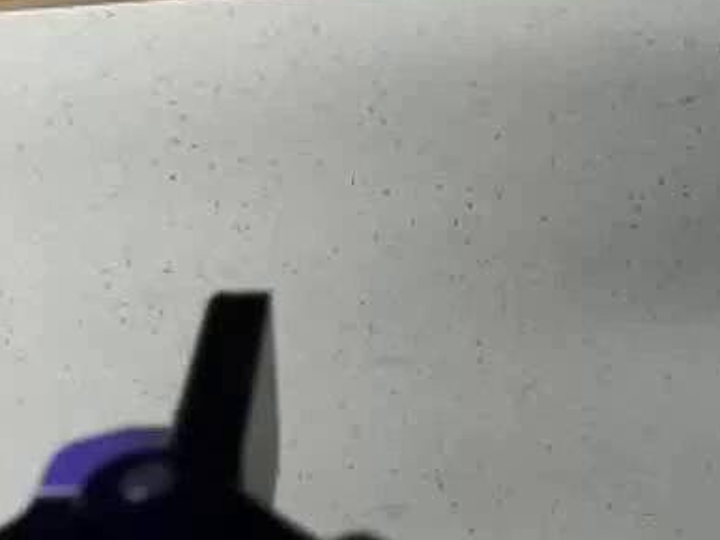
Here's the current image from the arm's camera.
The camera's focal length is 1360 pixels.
### What is the depth value of the spot at pixel column 472, row 369, in mm?
about 583 millimetres

### What's the distance to the spot at pixel column 502, row 337 from the camera position, in mm?
about 578 millimetres

### Looking at this photo, what's the depth of the spot at pixel column 19, row 408, in mm?
about 595 millimetres

### Taking depth into account, what's the distance between the spot at pixel column 19, row 408 and the spot at pixel column 298, row 488, in mm?
about 125 millimetres

